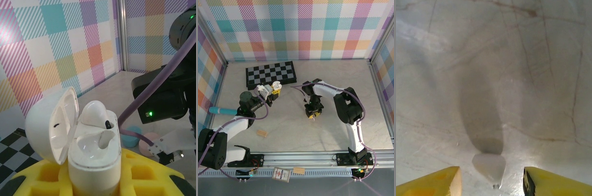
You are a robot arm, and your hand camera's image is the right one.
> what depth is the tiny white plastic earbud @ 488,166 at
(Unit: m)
The tiny white plastic earbud @ 488,166 sits 0.097 metres from the camera.
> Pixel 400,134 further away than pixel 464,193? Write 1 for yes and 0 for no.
0
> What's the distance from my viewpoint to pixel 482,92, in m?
Relative to the camera, pixel 482,92 sits at a depth of 0.071 metres.
